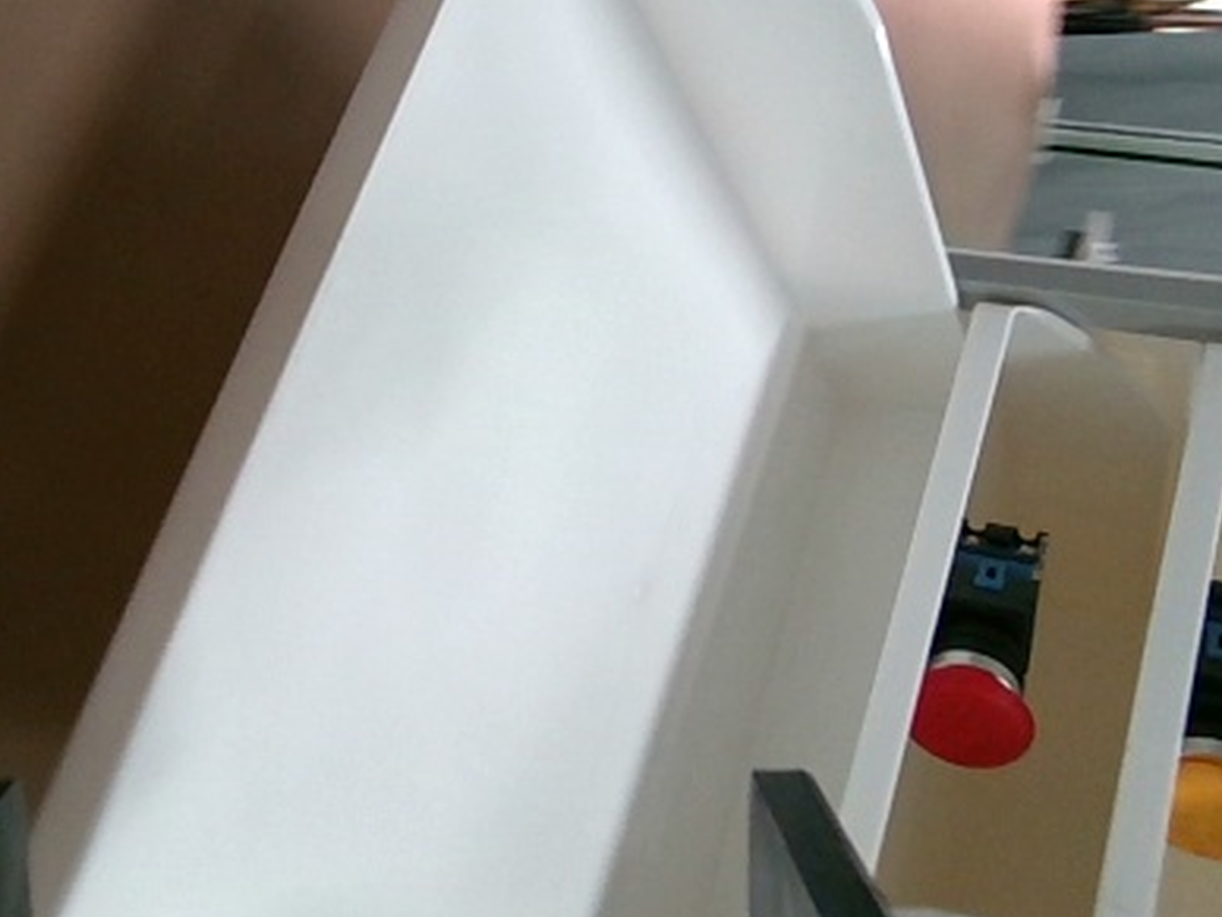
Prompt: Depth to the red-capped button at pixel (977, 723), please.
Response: Approximately 35.1 centimetres.

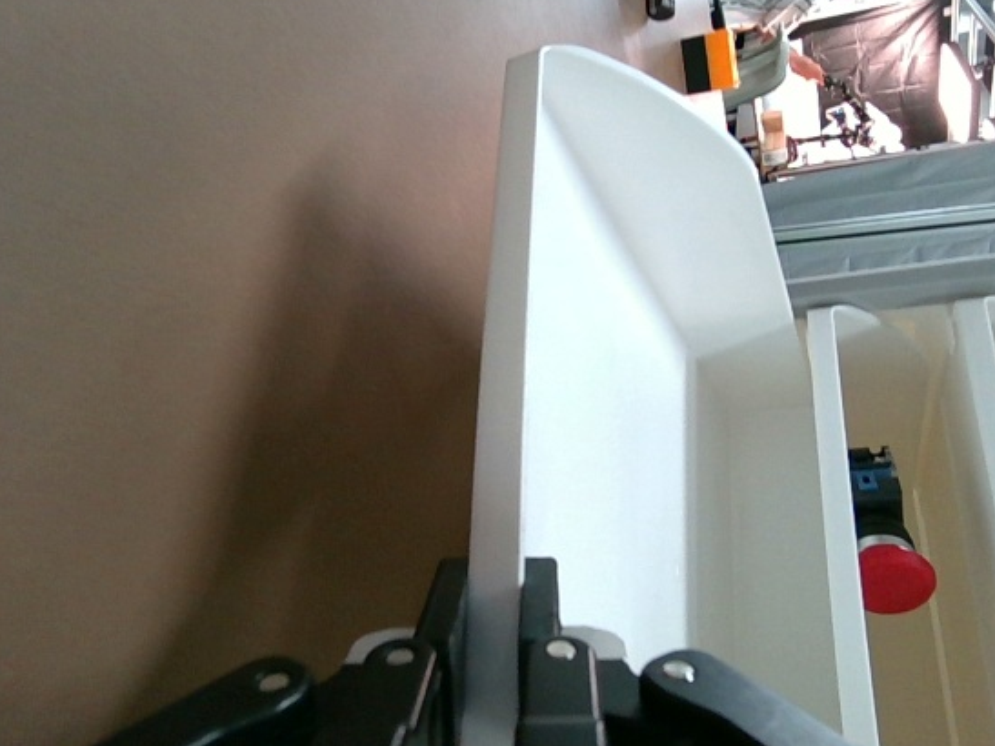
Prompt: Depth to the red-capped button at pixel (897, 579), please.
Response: Approximately 29.6 centimetres.

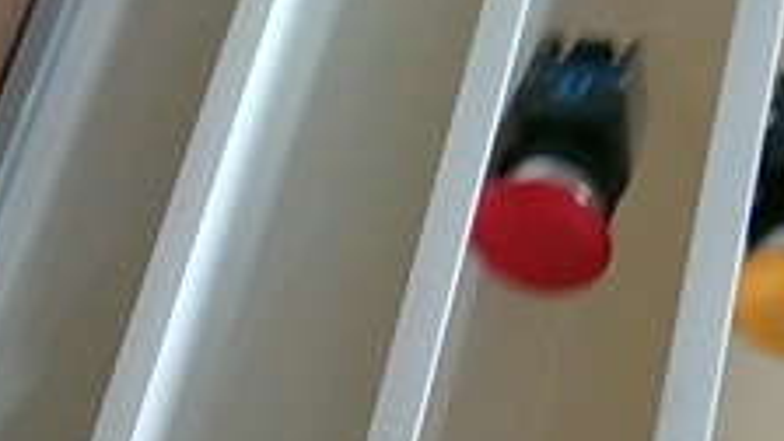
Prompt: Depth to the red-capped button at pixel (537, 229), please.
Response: Approximately 34.7 centimetres.

